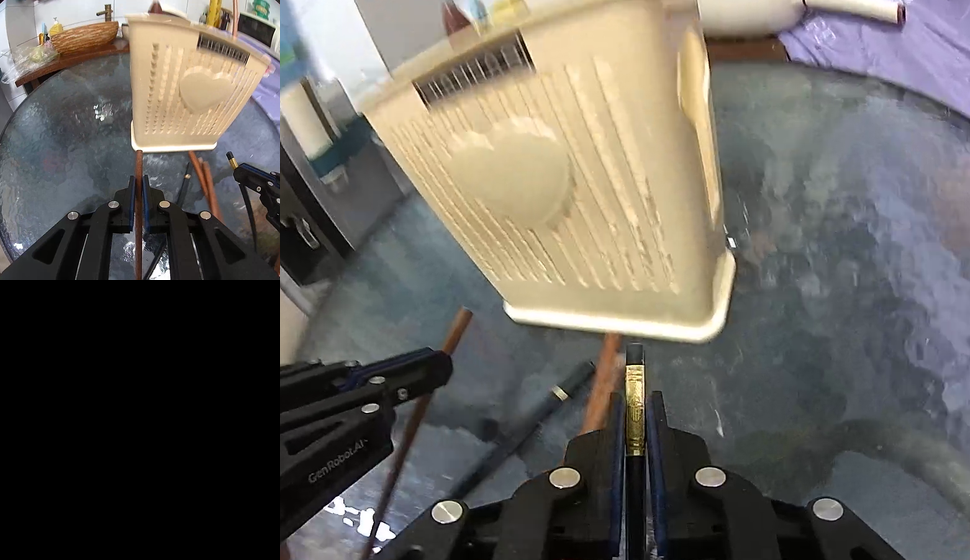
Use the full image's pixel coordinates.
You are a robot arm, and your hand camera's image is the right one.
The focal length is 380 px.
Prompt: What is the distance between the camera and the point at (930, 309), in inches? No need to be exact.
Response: ~6 inches

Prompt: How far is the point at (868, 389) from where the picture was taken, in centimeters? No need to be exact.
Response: ~14 centimeters

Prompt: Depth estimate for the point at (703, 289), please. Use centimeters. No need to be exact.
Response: ~16 centimeters

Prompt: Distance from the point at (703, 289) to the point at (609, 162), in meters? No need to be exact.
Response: ~0.07 meters

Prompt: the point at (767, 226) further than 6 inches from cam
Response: yep

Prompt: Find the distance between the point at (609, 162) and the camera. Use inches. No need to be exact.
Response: ~5 inches

